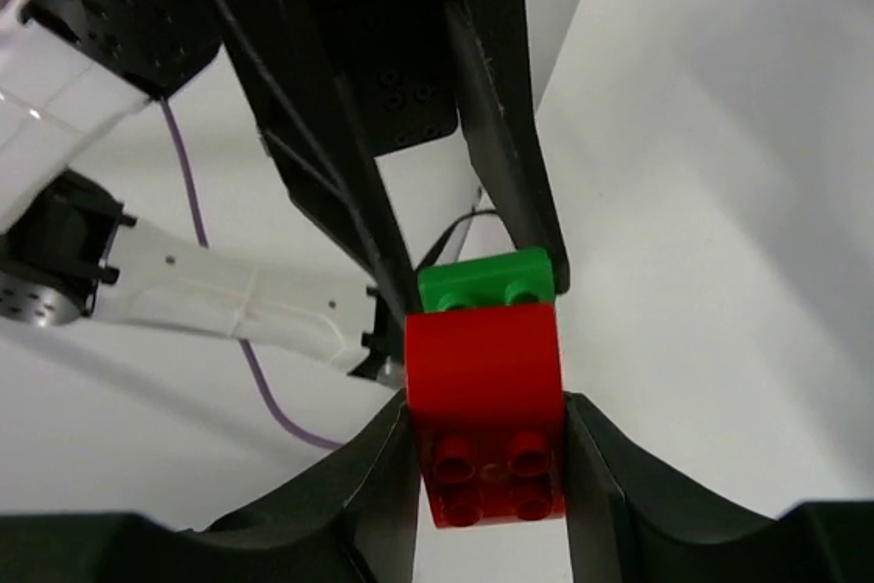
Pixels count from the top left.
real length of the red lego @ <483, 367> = 4.8 centimeters
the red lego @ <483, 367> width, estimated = 3.0 centimeters
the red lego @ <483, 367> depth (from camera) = 12.2 centimeters
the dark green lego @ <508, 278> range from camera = 14.2 centimeters
